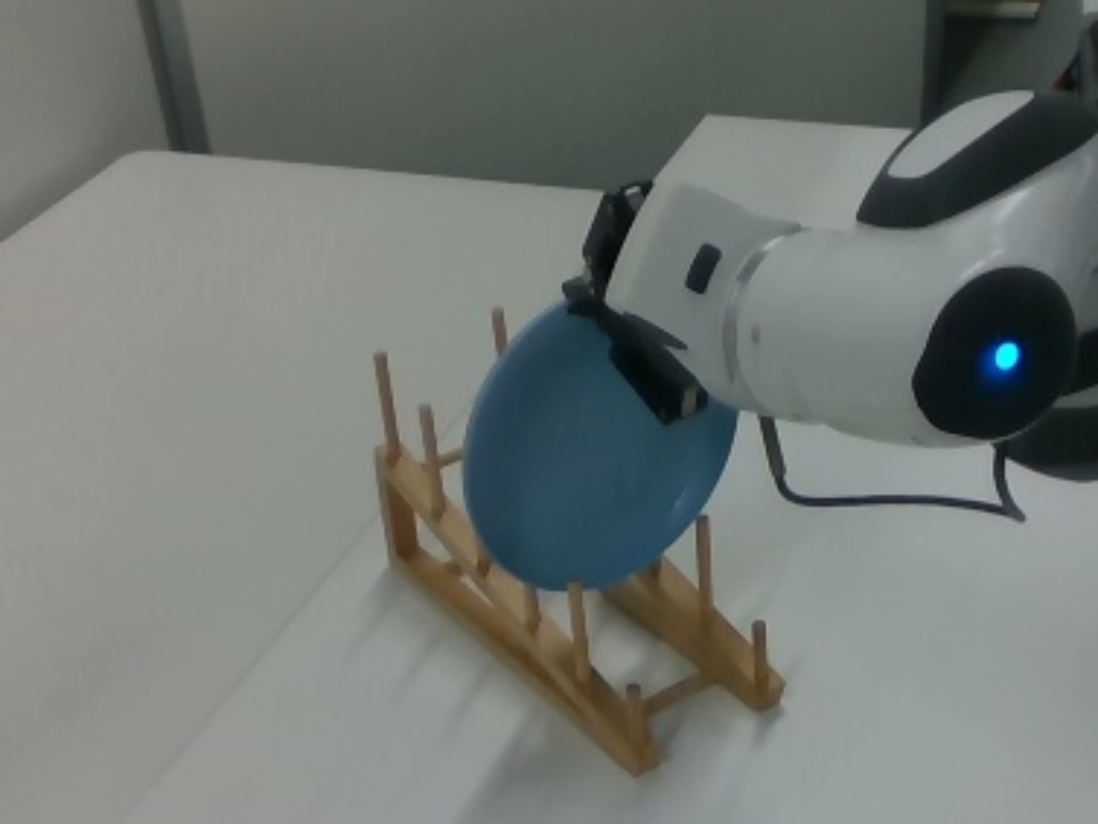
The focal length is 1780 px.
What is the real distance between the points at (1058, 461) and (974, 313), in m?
0.142
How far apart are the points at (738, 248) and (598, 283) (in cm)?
16.9
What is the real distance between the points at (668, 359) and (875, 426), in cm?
16.0
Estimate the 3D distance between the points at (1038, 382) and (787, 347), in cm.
10.8
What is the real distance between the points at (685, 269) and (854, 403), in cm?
11.1
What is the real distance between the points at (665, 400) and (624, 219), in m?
0.097
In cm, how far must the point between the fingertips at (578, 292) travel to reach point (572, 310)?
1.7
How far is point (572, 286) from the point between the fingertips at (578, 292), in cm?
1.9
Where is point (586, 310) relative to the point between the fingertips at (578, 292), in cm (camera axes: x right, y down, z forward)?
0.5, 1.4, -2.7
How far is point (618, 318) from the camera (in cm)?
94.3
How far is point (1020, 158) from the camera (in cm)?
73.0
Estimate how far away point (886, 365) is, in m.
0.700
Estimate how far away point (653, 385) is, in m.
0.947
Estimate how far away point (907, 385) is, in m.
0.697
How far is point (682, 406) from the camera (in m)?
0.941
